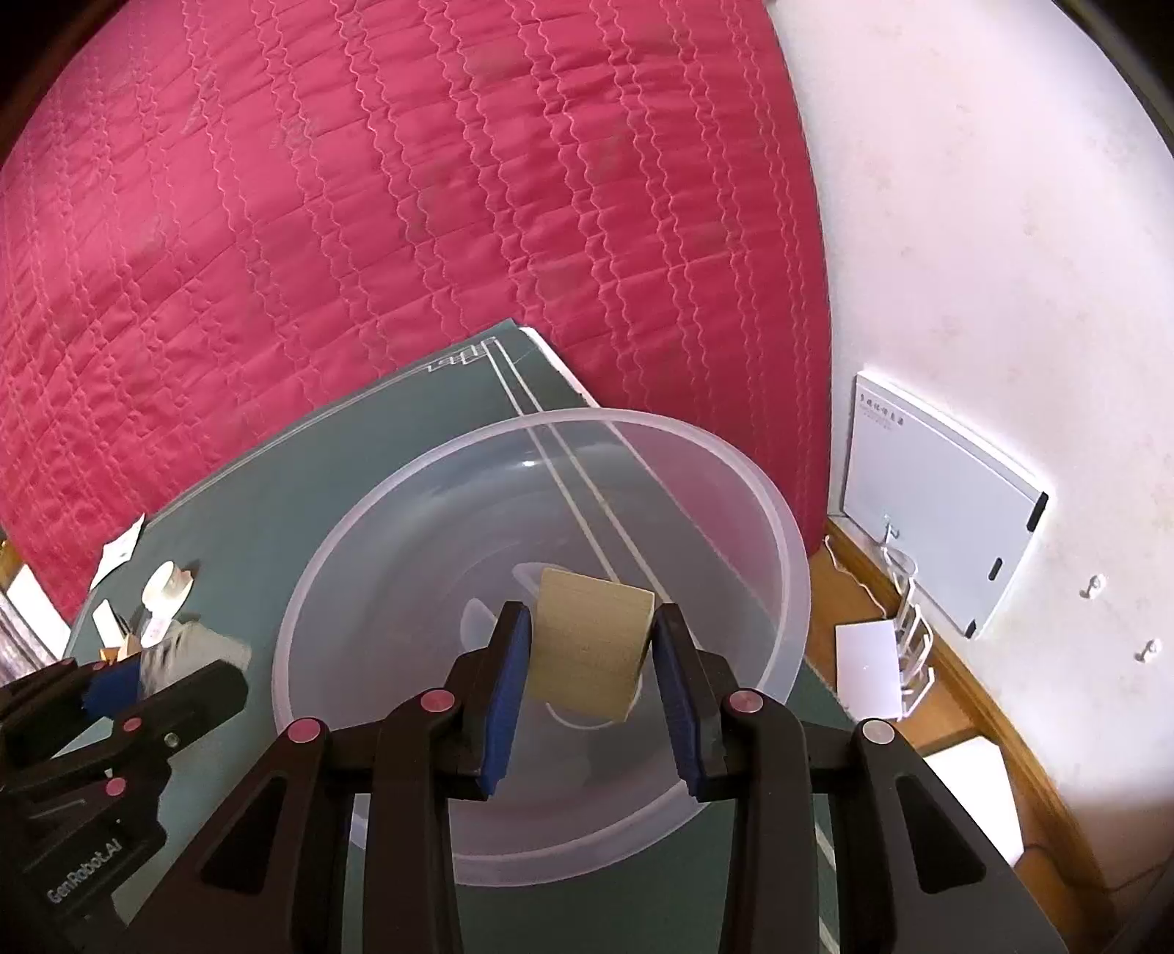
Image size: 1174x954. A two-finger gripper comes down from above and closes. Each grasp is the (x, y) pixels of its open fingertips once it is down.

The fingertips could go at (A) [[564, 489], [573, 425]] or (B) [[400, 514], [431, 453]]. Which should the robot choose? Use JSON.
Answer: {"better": "A", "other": "finger_hits_object"}

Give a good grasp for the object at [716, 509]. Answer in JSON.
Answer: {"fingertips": [[672, 518], [786, 495]]}

